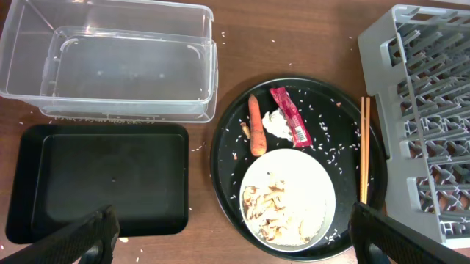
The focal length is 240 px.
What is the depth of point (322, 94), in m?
0.53
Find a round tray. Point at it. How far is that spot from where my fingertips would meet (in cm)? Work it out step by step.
Where the fingertips would meet: at (233, 216), depth: about 9.5 cm
Round tray: at (316, 97), depth: about 52.4 cm
Forward = object depth - fingertip depth = 52.4 - 9.5 = 42.9 cm
Right of the fingertips: about 17.8 cm
Down from the fingertips: about -11.0 cm
Straight-line distance = sqrt(forward^2 + right^2 + down^2) = sqrt(42.9^2 + 17.8^2 + (-11.0)^2) = 47.7 cm
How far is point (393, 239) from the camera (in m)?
0.07
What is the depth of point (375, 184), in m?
0.49
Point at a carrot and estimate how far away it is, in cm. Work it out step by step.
Position in the image: (258, 138)
Opposite edges: (256, 97), (259, 155)
Size in the image = sqrt((259 - 256)^2 + (155 - 97)^2) = 58 px
Physical size: about 11.9 cm
Depth = focal length * physical size / size in the image = 240 * 11.9 / 58 = 49.2 cm
